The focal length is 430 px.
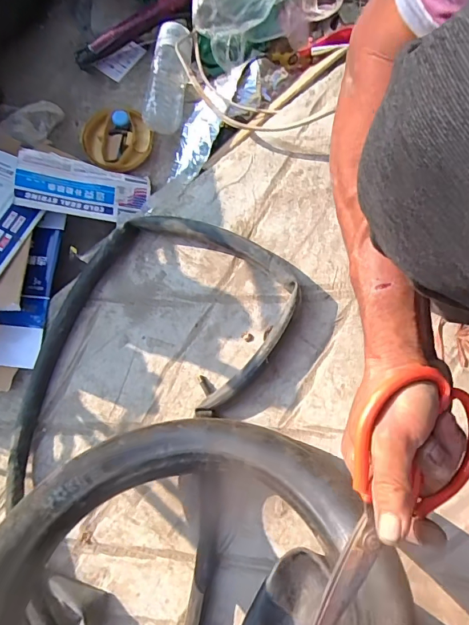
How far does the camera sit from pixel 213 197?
60.9 cm

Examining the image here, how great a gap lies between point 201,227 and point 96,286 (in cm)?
19.5

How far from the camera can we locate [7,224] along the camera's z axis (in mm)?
676

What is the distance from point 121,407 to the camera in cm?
63.3

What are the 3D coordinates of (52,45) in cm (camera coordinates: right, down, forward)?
(-37.3, -54.6, 87.5)

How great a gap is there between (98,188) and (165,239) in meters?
0.21

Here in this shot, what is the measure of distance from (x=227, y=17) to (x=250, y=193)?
0.39 m

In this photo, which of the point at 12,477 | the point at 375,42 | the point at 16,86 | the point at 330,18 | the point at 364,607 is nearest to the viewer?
the point at 375,42

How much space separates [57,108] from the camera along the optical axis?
794mm

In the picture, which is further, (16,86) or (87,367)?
(16,86)

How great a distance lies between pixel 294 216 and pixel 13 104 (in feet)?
2.09

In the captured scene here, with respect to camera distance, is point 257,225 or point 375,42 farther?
point 257,225

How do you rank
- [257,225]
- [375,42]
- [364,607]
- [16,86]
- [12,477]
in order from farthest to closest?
1. [16,86]
2. [12,477]
3. [257,225]
4. [364,607]
5. [375,42]

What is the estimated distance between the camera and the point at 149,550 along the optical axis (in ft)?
2.02

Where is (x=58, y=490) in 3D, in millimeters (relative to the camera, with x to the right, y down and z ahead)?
(-201, 204, 488)

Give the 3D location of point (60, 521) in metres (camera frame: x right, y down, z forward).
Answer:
(-0.189, 0.228, 0.466)

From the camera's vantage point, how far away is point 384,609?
34.4cm

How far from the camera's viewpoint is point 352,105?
0.33 metres

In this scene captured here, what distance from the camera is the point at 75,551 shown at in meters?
0.64

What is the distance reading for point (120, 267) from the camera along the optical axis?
64.3 centimetres

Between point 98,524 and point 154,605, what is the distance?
0.450 ft

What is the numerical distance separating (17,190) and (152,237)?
250 millimetres
